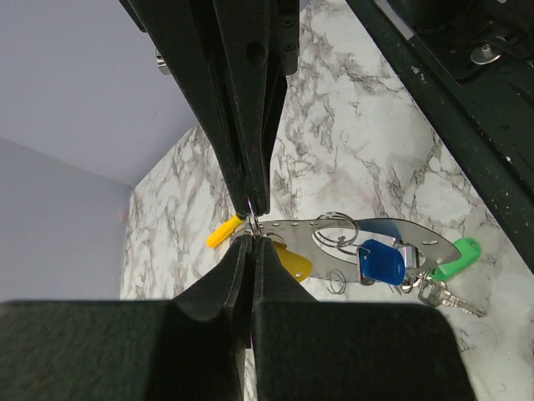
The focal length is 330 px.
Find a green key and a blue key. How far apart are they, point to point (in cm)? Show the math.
Green key: pixel (470, 248), depth ≈ 27.3 cm
Blue key: pixel (382, 265), depth ≈ 19.2 cm
Difference across the image ≈ 10.3 cm
Depth difference = 27.3 - 19.2 = 8.1 cm
Straight-line distance = √(difference across the image² + depth difference²) = √(10.3² + 8.1²) = 13.1 cm
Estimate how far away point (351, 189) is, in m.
0.385
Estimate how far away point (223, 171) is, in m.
0.156
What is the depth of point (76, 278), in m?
0.702
